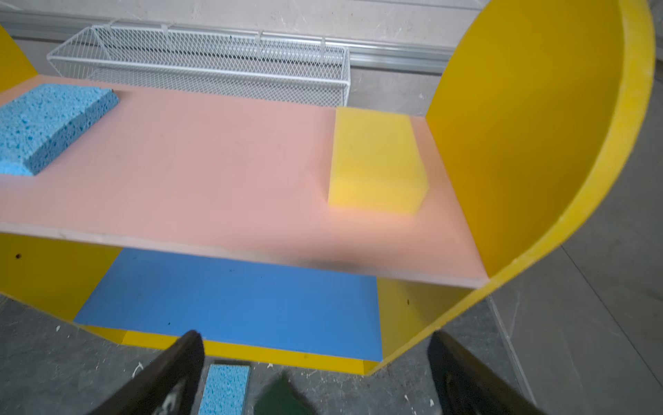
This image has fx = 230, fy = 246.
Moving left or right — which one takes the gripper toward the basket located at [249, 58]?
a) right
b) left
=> b
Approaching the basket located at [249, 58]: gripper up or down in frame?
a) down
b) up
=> b
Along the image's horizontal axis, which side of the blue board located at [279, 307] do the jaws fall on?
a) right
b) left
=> a
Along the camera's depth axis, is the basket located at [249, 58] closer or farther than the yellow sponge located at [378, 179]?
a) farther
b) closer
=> a
